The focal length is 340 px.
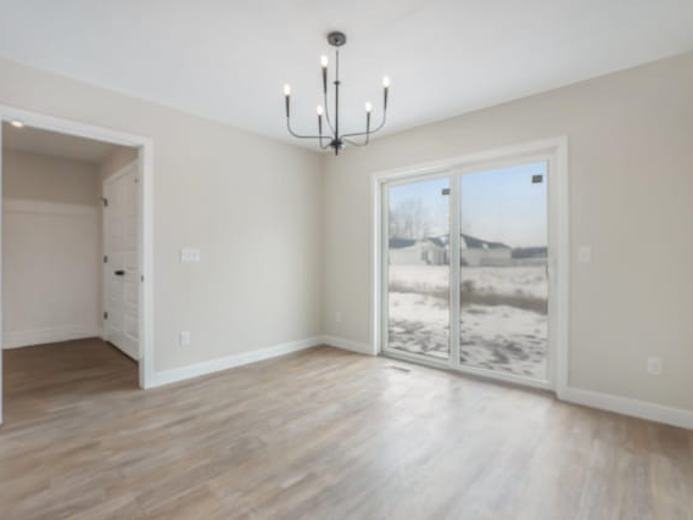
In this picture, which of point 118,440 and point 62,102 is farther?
point 62,102

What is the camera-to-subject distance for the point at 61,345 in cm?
468

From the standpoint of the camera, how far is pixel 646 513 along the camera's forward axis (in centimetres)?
160

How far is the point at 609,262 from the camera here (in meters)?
2.68

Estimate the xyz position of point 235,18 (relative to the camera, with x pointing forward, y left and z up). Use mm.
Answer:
(2097, 681, 1482)

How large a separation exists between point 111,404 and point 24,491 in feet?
3.56

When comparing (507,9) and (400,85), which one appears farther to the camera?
(400,85)

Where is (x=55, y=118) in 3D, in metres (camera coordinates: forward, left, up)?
(2.69, 2.29, 1.11)

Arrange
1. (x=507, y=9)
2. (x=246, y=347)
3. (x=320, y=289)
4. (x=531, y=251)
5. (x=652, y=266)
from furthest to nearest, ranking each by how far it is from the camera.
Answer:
(x=320, y=289) → (x=246, y=347) → (x=531, y=251) → (x=652, y=266) → (x=507, y=9)

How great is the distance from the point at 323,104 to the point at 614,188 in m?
2.55

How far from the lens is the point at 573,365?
284 cm

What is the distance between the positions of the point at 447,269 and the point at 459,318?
53 centimetres

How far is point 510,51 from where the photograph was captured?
7.91ft

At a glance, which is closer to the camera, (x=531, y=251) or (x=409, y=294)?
(x=531, y=251)

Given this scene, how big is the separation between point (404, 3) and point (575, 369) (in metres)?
2.98

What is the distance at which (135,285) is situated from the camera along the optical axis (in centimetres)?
407

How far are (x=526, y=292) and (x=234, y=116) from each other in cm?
340

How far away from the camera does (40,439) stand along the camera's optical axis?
226cm

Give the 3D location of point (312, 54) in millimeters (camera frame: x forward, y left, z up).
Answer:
(2449, 244, 1477)

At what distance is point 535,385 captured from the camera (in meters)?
3.13

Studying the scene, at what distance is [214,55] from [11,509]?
2.87 m

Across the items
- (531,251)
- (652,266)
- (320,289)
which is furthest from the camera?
(320,289)

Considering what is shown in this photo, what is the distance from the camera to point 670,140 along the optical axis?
2449mm
